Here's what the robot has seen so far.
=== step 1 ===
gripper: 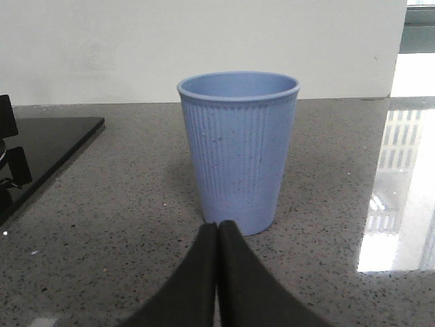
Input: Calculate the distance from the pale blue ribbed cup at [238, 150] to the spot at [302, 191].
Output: 4.6 inches
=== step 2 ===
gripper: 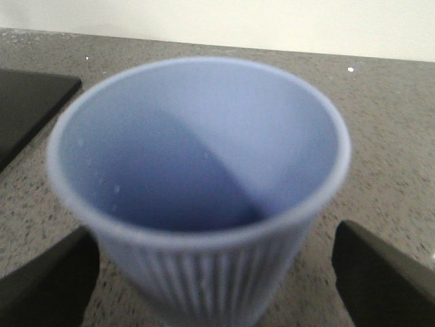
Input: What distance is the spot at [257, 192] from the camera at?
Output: 5.6 inches
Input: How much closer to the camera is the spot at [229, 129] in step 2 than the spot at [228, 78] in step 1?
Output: 4.9 inches
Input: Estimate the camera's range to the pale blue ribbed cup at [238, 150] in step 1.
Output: 8.0 inches
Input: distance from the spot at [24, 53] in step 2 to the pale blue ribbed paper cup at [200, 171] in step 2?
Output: 12.0 inches
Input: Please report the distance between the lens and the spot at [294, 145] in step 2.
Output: 4.5 inches
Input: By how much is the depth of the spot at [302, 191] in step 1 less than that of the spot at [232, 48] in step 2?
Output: 2.2 inches
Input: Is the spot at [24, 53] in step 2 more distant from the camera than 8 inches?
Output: yes
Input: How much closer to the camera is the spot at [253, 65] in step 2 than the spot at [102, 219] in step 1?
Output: 5.8 inches
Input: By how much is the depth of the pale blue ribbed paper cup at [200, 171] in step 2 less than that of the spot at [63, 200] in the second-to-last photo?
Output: 5.6 inches
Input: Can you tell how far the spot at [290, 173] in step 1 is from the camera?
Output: 12.8 inches
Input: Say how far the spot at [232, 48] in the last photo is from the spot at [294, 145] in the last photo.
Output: 10.4 inches
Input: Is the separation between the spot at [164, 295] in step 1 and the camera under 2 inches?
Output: no
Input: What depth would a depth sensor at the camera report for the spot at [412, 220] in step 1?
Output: 10.1 inches
